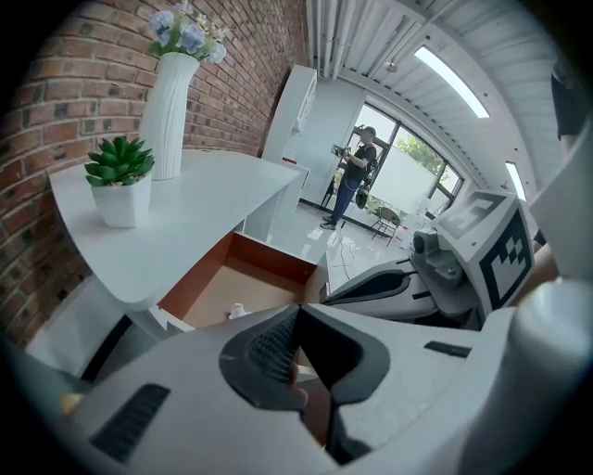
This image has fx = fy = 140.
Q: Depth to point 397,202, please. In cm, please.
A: 309.8 centimetres.
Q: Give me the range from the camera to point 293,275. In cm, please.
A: 45.3 centimetres.
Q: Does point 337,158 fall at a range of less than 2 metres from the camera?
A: No.
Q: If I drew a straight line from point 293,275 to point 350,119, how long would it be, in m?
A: 3.261 metres.
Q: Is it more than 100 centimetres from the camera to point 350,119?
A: Yes.
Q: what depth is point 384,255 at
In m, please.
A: 2.421 metres.
